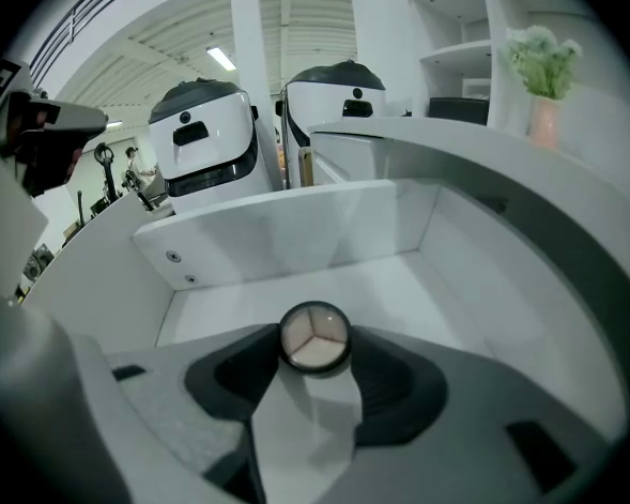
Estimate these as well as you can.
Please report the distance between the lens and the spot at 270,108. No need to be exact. 101 cm
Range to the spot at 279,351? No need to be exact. 9 cm
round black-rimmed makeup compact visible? yes
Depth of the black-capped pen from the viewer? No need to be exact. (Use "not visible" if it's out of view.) not visible
